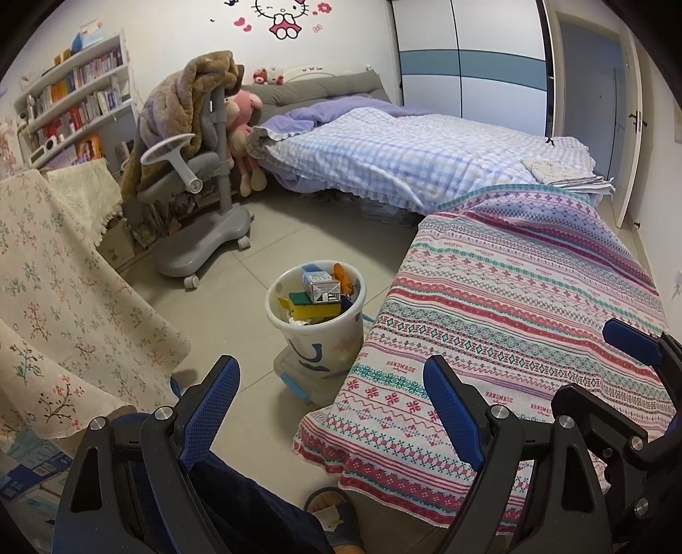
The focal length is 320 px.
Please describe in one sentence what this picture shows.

The picture shows a bedroom with a bed, a bookshelf, a wardrobe and several patterned covers, viewed from behind black and blue gripper fingers.

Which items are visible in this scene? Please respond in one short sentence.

A bed, a bookshelf, a wardrobe, a plush toy, a white bucket and patterned cloths are visible.

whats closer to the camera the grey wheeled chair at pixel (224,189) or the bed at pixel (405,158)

bed

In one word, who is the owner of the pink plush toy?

Unknown

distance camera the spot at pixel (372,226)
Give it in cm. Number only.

120.8

